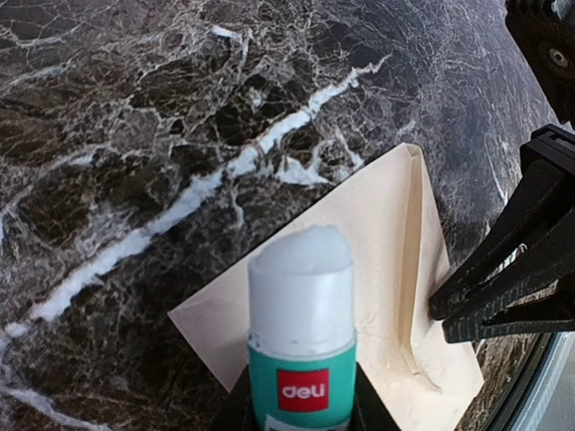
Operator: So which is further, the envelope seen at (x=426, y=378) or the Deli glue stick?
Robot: the envelope
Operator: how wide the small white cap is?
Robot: 0.019 m
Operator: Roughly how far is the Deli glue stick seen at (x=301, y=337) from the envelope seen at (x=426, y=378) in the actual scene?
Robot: 0.116 m
